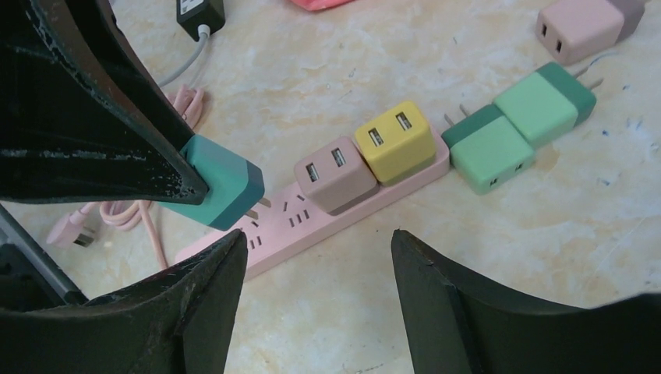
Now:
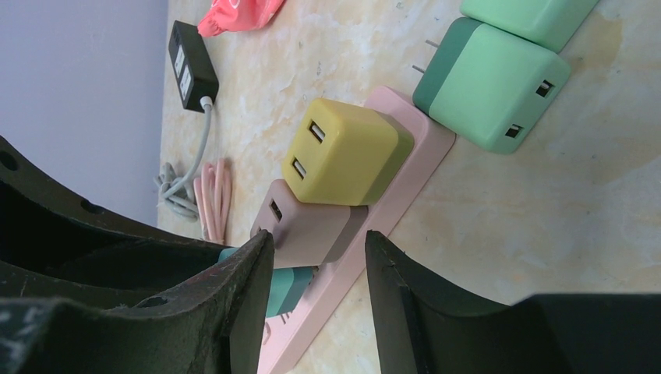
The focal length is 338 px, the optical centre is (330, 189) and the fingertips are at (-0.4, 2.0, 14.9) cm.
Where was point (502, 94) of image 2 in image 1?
[501, 159]
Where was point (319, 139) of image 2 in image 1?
[403, 127]
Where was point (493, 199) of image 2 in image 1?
[457, 216]
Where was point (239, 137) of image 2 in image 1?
[232, 81]
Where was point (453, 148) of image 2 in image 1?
[442, 177]
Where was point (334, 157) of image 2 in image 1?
[407, 144]
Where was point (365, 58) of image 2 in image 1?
[398, 88]
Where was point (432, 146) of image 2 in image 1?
[439, 169]
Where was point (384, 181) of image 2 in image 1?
[404, 176]
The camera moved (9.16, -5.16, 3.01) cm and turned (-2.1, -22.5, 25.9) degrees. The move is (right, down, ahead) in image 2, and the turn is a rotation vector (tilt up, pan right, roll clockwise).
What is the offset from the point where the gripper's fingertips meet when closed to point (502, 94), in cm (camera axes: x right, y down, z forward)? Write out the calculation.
Match in image 1: (501, 159)
Lens distortion: small
Corrected for the turn = (501, 159) rotated by (2.1, 22.5, -25.9) degrees = (669, 0)
Disparity in x = 669 - 502 = 167 px
Pixels from centre = 669 - 330 = 339 px
Depth = (focal length × move right - pixels from centre × move ahead) / disparity = (338 × 9.16 - 339 × 3.01) / 167 = (3096.08 - 1020.39) / 167 = 2075.69 / 167 = 12.4 cm
Right of the camera = (x - centre x) × depth / focal length = (502 - 330) × 12.4 / 338 = 6.3 cm
Down from the camera = (y - centre y) × depth / focal length = (94 - 189) × 12.4 / 338 = -3.5 cm
Offset = (right, down, depth) - fingertips = (6.3, -3.5, 12.4) - (-0.4, 2.0, 14.9) = (6.7, -5.5, -2.5) cm
Between the fingers? no
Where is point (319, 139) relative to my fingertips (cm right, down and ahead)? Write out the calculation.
Match in image 1: (403, 127)
Lens distortion: small
Corrected for the turn = (403, 127) rotated by (2.1, 22.5, -25.9) degrees = (513, 40)
Disparity in x = 513 - 319 = 194 px
Pixels from centre = 513 - 330 = 183 px
Depth = (focal length × move right - pixels from centre × move ahead) / disparity = (338 × 9.16 - 183 × 3.01) / 194 = (3096.08 - 550.83) / 194 = 2545.25 / 194 = 13.1 cm
Right of the camera = (x - centre x) × depth / focal length = (319 - 330) × 13.1 / 338 = -0.4 cm
Down from the camera = (y - centre y) × depth / focal length = (139 - 189) × 13.1 / 338 = -1.9 cm
Offset = (right, down, depth) - fingertips = (-0.4, -1.9, 13.1) - (-0.4, 2.0, 14.9) = (0.0, -3.9, -1.8) cm
Between the fingers? no
